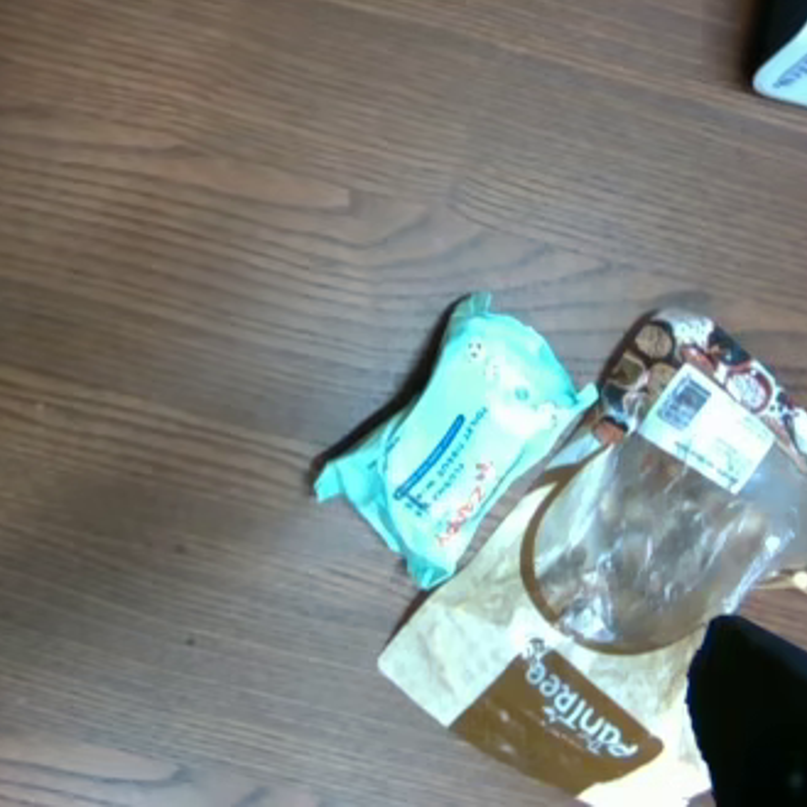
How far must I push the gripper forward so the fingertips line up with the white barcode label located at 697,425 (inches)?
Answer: 9.5 in
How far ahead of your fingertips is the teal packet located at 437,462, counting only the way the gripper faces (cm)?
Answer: 22.9 cm
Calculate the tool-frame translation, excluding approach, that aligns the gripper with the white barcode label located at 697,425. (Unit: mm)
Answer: right 174 mm and down 109 mm
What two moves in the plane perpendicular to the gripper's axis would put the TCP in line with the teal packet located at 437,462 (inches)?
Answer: right 2.2 in and down 4.8 in
